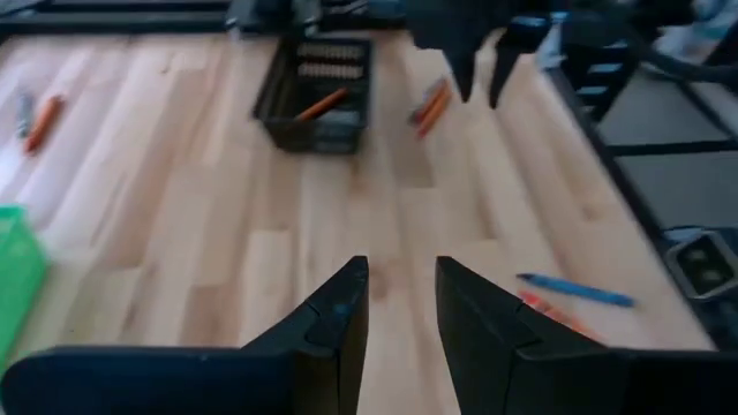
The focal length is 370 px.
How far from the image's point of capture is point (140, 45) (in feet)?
1.67

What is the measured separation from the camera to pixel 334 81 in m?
0.46

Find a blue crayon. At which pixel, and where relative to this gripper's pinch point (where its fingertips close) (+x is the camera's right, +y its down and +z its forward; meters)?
(578, 287), offset (0.160, 0.044, 0.195)

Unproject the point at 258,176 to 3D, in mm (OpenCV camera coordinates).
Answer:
(-112, -34, 373)

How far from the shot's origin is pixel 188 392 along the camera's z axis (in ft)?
0.12

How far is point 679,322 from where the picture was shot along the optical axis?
29.3 centimetres

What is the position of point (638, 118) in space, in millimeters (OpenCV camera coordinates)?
(1254, -434, 1737)

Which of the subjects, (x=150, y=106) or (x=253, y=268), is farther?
(x=150, y=106)

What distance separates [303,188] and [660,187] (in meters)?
1.66

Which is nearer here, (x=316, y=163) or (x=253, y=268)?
(x=253, y=268)

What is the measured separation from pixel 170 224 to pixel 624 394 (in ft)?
1.19

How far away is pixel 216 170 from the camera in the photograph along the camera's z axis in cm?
37.7

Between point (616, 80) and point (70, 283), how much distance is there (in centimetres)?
78.9

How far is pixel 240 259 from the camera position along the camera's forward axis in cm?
31.7

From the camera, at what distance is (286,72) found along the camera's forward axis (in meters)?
0.43

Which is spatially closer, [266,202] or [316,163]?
[266,202]

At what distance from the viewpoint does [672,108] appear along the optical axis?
5.865ft

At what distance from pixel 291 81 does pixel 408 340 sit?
328 mm
